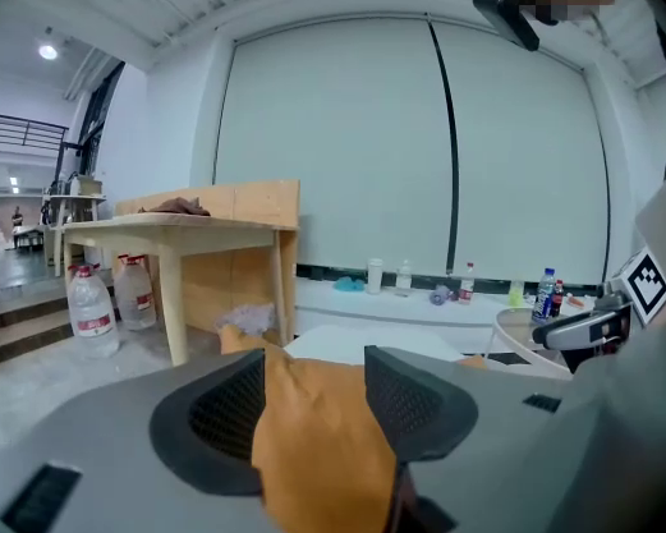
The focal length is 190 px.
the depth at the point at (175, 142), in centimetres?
104.2cm.

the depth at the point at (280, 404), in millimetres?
159mm.

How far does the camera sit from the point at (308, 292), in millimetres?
1093mm.

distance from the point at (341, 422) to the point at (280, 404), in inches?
2.5in.

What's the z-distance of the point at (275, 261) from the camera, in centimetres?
91.4cm.

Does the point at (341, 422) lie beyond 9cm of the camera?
Yes.

